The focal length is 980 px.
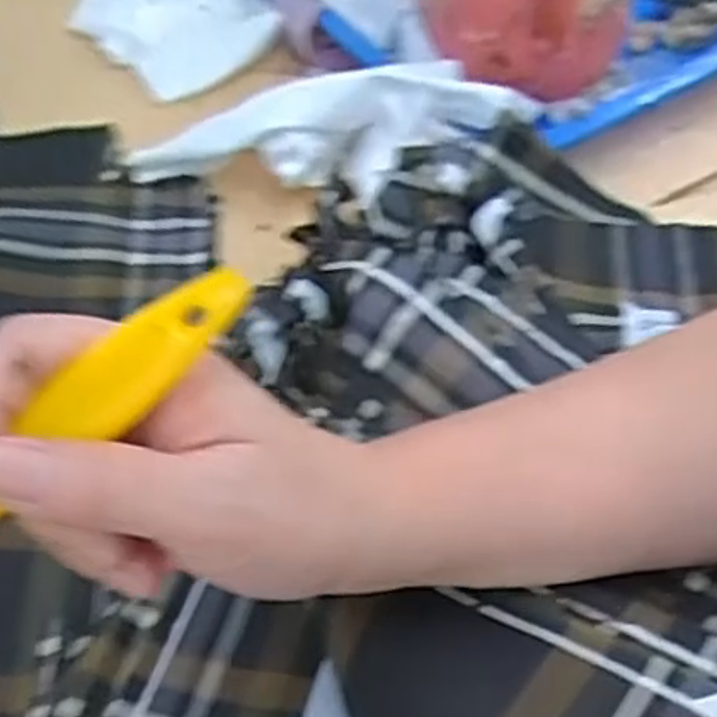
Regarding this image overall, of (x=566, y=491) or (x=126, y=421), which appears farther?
(x=566, y=491)

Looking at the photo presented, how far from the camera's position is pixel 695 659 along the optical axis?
0.274 m

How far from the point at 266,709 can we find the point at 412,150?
288 millimetres

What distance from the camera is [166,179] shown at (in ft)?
1.769

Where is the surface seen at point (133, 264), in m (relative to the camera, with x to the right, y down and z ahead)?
(-0.110, -0.043, 0.493)

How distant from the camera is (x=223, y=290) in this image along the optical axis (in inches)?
9.05

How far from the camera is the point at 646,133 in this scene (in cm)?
53.4

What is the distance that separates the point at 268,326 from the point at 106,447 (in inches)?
8.16

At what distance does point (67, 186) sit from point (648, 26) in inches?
12.85

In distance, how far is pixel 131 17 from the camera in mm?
611

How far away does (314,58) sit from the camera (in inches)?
23.57

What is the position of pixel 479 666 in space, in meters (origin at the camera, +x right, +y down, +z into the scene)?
(0.037, 0.095, 0.289)

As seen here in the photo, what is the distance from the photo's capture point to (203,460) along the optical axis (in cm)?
23.4

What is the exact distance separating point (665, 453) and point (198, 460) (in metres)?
0.141

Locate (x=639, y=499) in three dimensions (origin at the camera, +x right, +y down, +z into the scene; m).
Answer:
(0.084, 0.043, 0.290)

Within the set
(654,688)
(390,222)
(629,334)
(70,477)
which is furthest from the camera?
(390,222)

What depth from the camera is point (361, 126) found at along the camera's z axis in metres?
0.509

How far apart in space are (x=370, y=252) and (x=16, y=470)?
0.193 meters

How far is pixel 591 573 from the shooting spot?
0.299 m

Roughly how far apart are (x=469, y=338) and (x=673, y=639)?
5.20 inches

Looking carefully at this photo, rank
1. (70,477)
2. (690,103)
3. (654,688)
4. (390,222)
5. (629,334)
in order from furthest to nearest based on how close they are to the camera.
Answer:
1. (690,103)
2. (390,222)
3. (629,334)
4. (654,688)
5. (70,477)

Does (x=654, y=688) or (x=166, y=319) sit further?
(x=654, y=688)
